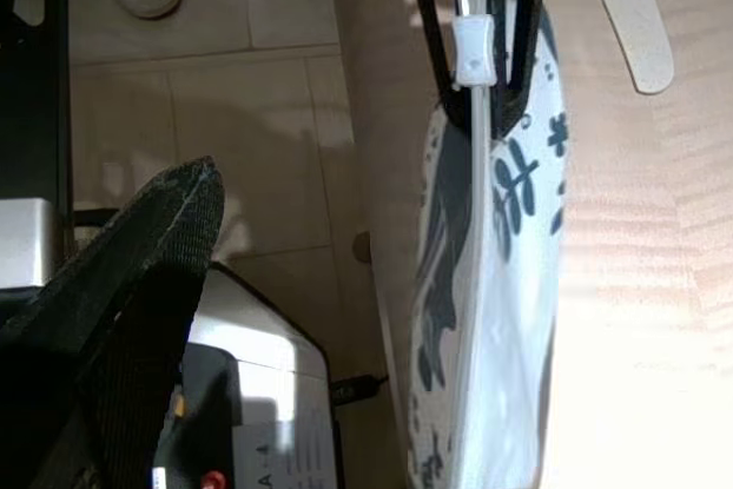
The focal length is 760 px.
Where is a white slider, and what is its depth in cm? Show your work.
Pixel: (473, 50)
Endpoints: (472, 14), (476, 86)
Size in pixels = √((476 - 472)² + (86 - 14)²) = 72 px
True size ≈ 1.3 cm
Distance = focal length · true size / size in pixels = 760 · 1.3 / 72 = 13.7 cm
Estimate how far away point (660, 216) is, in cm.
34.6
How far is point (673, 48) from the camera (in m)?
0.372
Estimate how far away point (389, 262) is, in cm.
33.7
